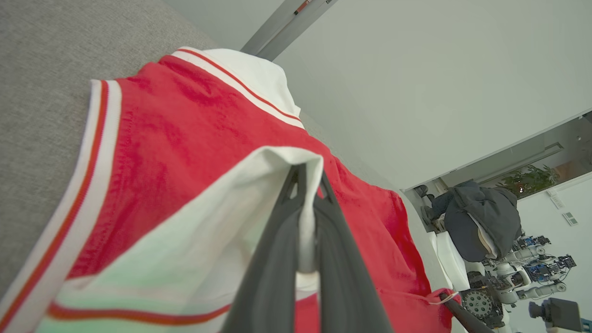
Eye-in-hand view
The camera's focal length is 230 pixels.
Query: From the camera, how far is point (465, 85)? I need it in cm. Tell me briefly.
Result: Looks like 65 cm.
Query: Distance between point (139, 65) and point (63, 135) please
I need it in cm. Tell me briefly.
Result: Just about 8 cm.
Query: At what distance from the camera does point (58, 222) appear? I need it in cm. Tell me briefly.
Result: It's 10 cm away.
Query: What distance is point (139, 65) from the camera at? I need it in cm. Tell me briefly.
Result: The depth is 17 cm.
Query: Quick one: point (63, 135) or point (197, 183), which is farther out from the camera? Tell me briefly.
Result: The farther one is point (197, 183).
